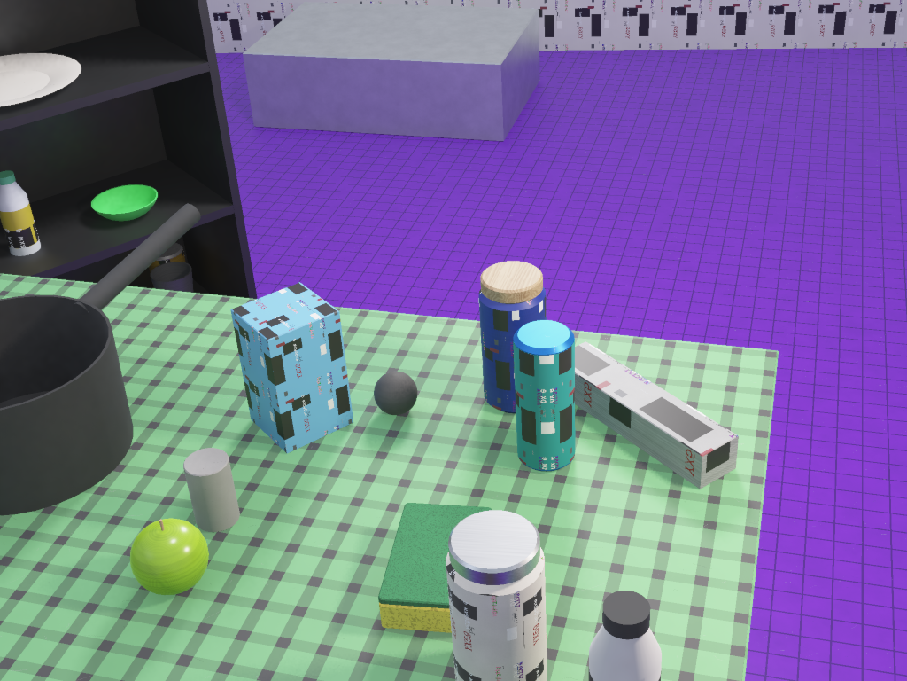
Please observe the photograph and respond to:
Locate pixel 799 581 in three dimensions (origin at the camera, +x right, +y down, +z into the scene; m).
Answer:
(0.608, 0.423, 2.118)

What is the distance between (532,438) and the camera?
42.29 inches

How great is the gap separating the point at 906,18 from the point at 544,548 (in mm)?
3786

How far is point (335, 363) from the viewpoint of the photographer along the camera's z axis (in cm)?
112.9

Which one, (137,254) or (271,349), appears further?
(137,254)

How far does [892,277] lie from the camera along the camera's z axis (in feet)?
9.73

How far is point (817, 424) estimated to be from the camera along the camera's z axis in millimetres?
2490

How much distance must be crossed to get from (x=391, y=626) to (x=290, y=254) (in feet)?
7.82

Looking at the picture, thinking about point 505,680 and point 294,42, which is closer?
point 505,680

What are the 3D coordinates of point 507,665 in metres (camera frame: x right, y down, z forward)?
(0.038, 0.226, 0.837)

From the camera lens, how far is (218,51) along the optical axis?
15.307 ft

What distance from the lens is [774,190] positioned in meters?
3.40

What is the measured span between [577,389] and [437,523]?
239 mm

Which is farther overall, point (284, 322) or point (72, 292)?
point (72, 292)

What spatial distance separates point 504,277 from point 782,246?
2.17m

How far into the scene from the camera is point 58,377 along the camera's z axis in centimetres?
123.8

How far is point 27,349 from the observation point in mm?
1219
